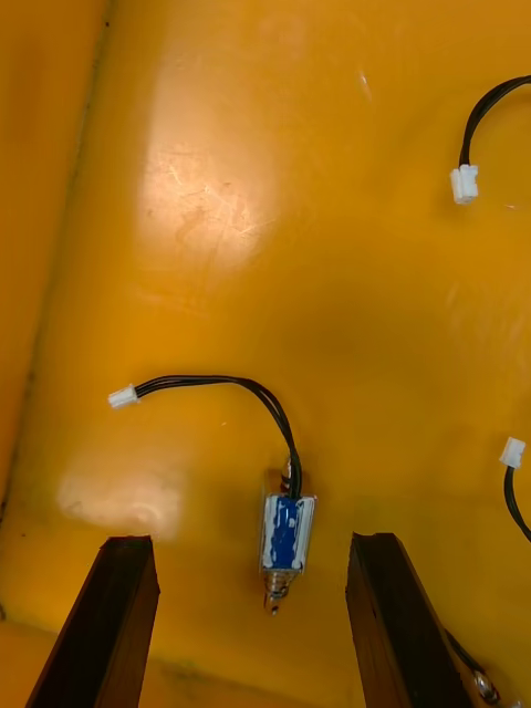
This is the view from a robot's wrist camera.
Tell me the distance between the point at [241, 391] and the point at [147, 350]. Use cm. Answer in JSON.
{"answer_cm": 3.2}
How far are the point at [29, 637] and the point at [144, 696] from each other, in cm? Answer in JSON.
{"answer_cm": 4.7}
How far off is the point at [39, 331] from whoever took this picture, in cm? Answer in JSON.
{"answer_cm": 13.5}
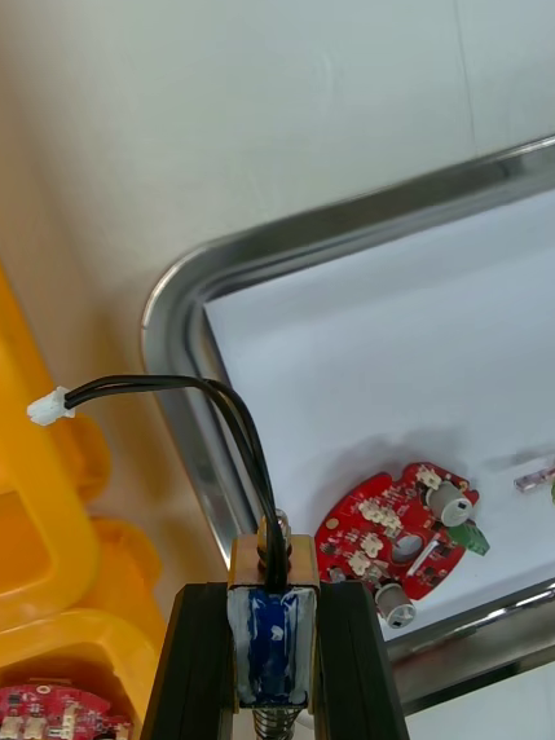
Tell me the distance between the point at [149, 431] and the point at [70, 723]. Use cm. Answer in JSON.
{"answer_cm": 15.8}
How far are the point at [108, 17] and the point at [432, 581] from each other, in cm? Answer in JSON.
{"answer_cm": 29.6}
How far off is the point at [149, 431] from whoever took this picture, in cm? Answer in JSON.
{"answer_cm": 23.0}
